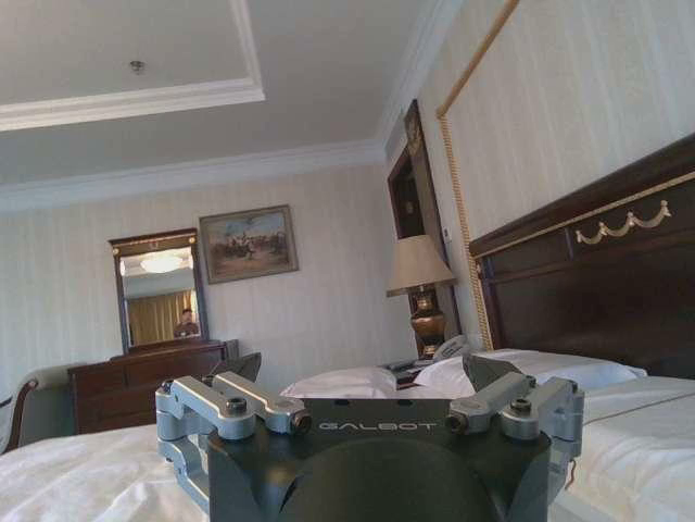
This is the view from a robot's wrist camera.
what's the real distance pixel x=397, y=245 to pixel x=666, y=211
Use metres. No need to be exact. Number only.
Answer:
1.6
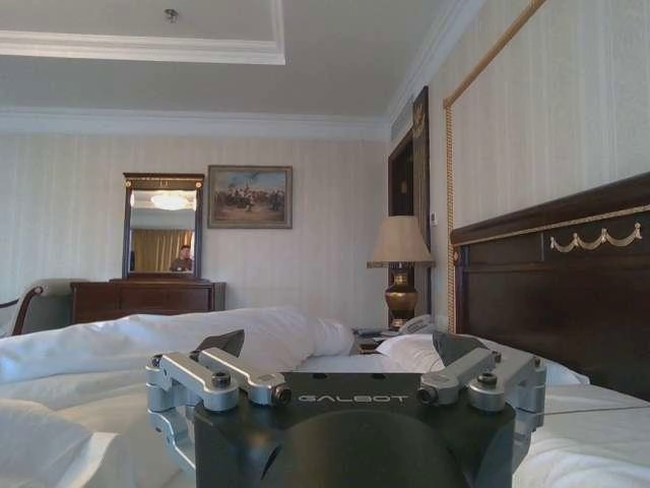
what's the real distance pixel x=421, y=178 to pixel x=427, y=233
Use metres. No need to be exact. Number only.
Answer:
0.4
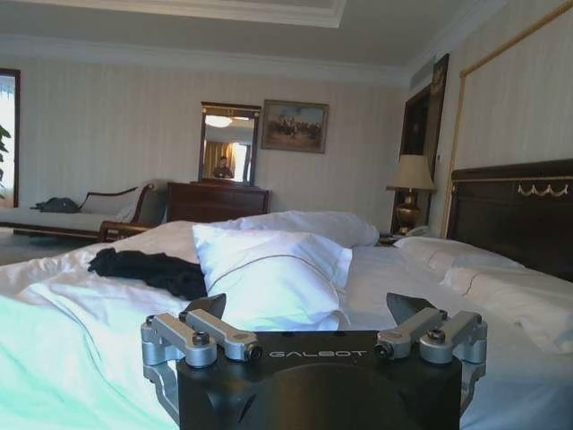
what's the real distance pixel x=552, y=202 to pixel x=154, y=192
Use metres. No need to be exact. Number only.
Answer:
3.3
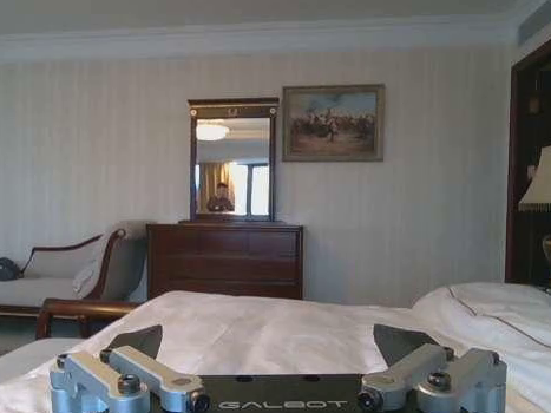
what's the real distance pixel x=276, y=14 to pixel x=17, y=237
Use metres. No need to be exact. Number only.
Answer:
2.7
